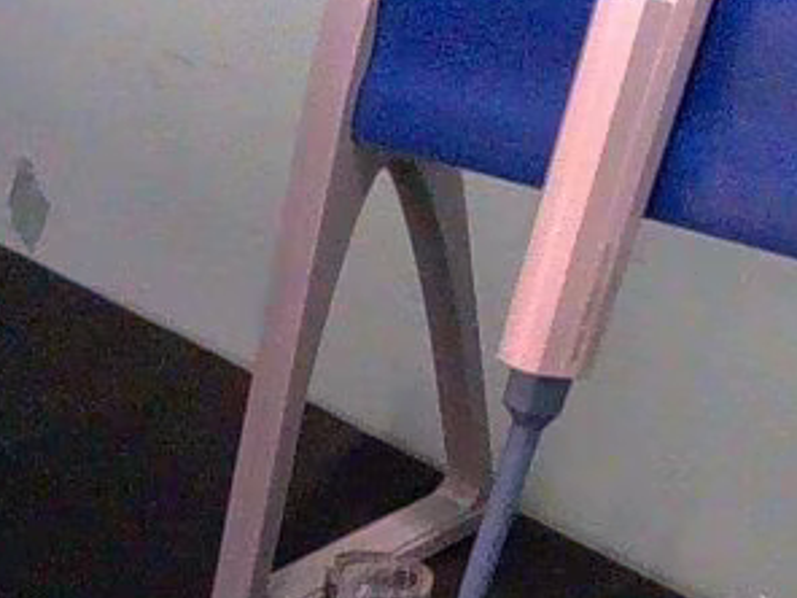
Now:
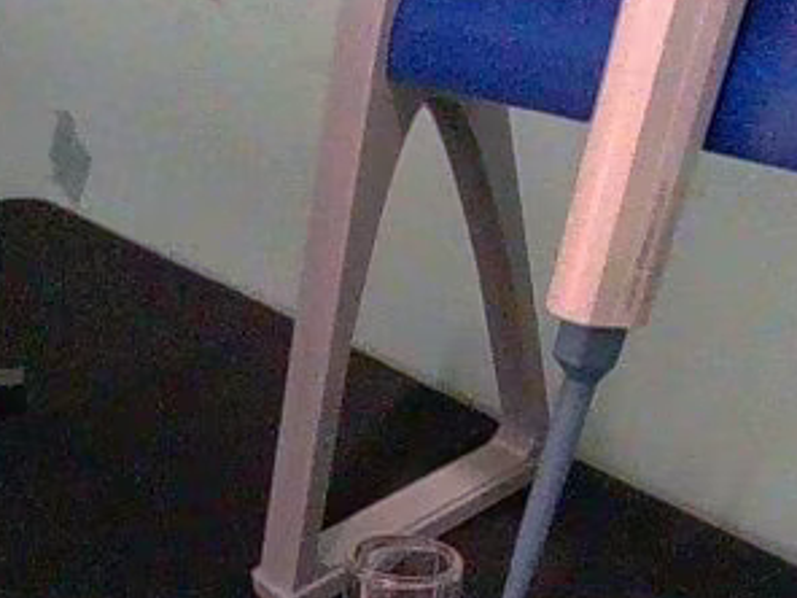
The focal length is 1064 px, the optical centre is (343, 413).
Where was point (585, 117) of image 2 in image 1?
[537, 183]
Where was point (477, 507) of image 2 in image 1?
[423, 553]
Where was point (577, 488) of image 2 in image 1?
[517, 536]
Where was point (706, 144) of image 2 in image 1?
[647, 212]
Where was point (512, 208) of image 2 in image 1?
[464, 267]
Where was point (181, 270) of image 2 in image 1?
[135, 316]
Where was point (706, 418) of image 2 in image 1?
[640, 472]
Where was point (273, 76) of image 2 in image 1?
[235, 133]
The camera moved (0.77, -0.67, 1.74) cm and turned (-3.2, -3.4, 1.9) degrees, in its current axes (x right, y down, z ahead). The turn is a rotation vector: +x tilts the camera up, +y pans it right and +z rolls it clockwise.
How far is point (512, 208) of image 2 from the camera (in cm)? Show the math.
In image 1: (464, 267)
Lens distortion: small
Without the rotation = (464, 267) rotated by (3.2, 3.4, -1.9) degrees = (524, 199)
Disparity in x = 524 − 512 = 12 px
Pixels from centre = 524 − 343 = 181 px
Depth = (focal length × move right − pixels from centre × move ahead) ÷ disparity = (1064 × 0.77 − 181 × 1.74) ÷ 12 = (819.28 − 314.94) ÷ 12 = 504.34 ÷ 12 = 42.0 cm
